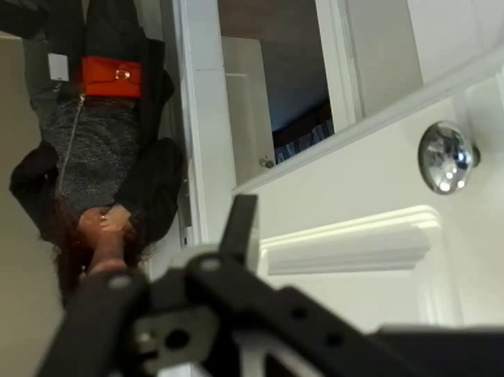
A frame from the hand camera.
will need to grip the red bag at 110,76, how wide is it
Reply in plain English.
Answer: Just about 12 centimeters.
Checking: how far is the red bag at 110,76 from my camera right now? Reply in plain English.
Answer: The red bag at 110,76 sits about 165 centimeters away.
